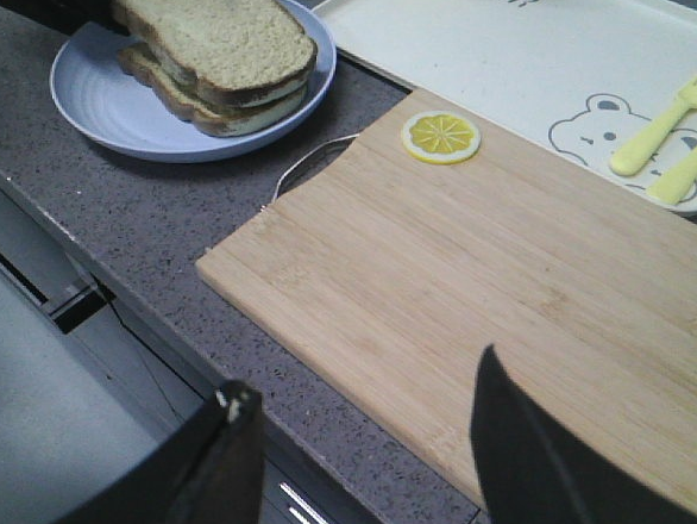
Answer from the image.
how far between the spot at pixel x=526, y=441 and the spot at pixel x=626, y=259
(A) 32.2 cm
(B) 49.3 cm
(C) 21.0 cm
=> A
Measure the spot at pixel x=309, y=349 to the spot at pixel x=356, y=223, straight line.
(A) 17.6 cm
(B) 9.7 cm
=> B
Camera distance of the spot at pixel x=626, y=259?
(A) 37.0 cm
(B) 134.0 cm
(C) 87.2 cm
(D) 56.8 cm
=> A
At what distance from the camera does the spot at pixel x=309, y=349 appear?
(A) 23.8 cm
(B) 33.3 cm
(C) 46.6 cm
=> B
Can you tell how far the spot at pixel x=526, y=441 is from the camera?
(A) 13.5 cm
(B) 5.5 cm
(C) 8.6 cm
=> C
